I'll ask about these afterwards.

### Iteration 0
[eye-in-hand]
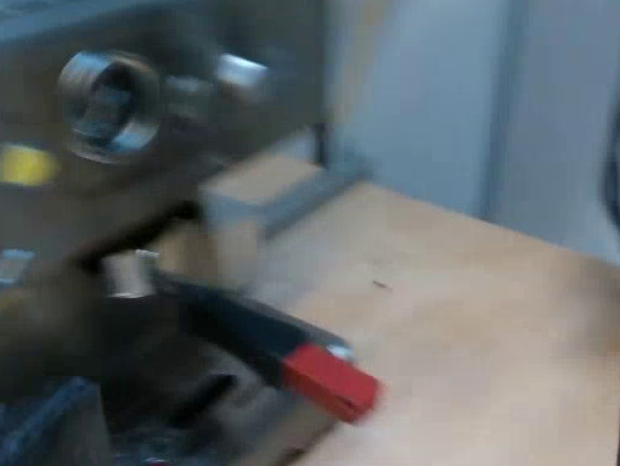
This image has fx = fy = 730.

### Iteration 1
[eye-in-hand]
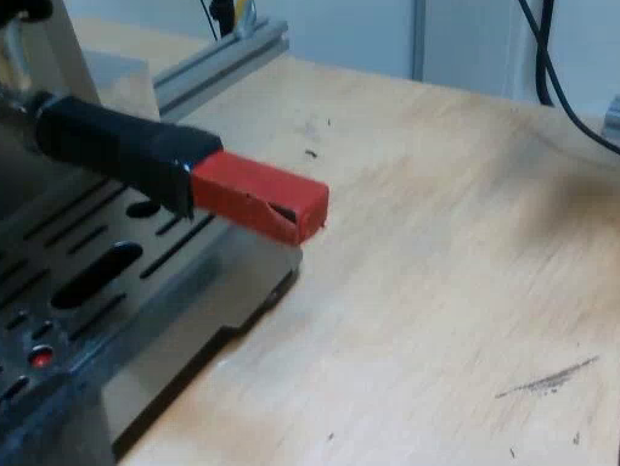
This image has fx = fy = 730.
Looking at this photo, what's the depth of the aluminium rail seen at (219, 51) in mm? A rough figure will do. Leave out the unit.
700
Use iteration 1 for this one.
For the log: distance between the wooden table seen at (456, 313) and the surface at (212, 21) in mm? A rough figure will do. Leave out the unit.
845
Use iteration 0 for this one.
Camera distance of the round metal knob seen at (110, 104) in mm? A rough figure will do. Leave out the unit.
302
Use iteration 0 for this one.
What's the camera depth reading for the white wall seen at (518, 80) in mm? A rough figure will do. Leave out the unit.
1346
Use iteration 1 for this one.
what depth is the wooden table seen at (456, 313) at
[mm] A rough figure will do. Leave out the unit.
421
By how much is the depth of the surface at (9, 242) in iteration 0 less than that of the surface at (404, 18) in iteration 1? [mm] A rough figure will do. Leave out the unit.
1053
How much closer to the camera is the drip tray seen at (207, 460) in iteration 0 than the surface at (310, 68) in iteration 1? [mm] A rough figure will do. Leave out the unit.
289
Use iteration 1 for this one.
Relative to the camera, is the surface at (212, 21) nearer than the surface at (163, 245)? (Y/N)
N
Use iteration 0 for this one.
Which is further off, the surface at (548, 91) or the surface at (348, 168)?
surface at (548, 91)
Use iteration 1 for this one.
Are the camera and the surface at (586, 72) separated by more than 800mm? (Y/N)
Y
